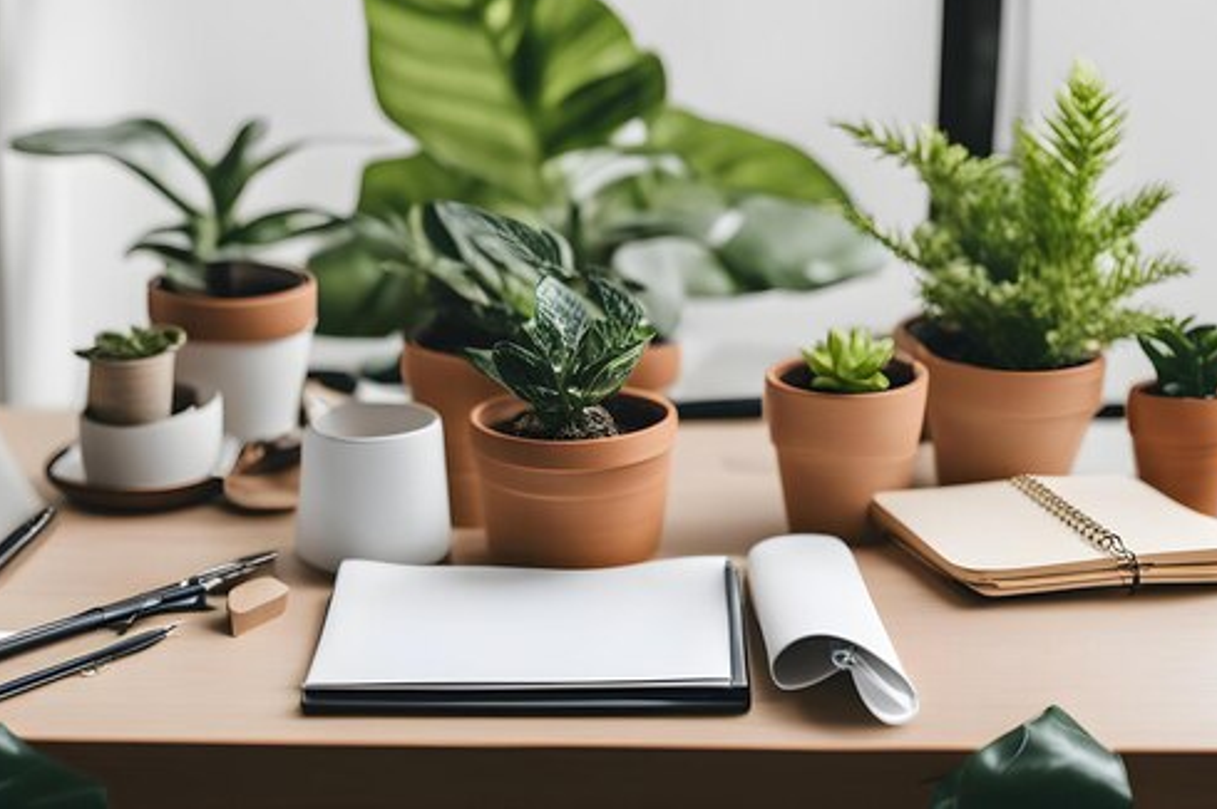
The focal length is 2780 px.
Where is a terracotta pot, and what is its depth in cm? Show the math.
Pixel: (574, 487)
Endpoints: (483, 502), (671, 467)
Span in pixels = sqrt((671 - 483)^2 + (502 - 467)^2) = 191 px
True span ≈ 10.0 cm
Depth = focal length * true span / span in pixels = 2780 * 10.0 / 191 = 145.5 cm
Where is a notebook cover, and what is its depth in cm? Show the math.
Pixel: (560, 696)
Endpoints: (306, 710), (743, 671)
Span in pixels = sqrt((743 - 306)^2 + (710 - 671)^2) = 439 px
True span ≈ 20.7 cm
Depth = focal length * true span / span in pixels = 2780 * 20.7 / 439 = 131.1 cm
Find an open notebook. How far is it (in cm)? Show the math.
Pixel: (532, 641)
Endpoints: (319, 646), (741, 636)
Span in pixels = sqrt((741 - 319)^2 + (646 - 636)^2) = 422 px
True span ≈ 20.7 cm
Depth = focal length * true span / span in pixels = 2780 * 20.7 / 422 = 136.4 cm
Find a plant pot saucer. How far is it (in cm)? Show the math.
Pixel: (122, 497)
Endpoints: (45, 475), (217, 497)
Span in pixels = sqrt((217 - 45)^2 + (497 - 475)^2) = 173 px
True span ≈ 9.7 cm
Depth = focal length * true span / span in pixels = 2780 * 9.7 / 173 = 155.9 cm
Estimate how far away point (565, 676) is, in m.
1.32
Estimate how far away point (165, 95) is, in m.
1.96
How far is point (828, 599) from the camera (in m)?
1.37
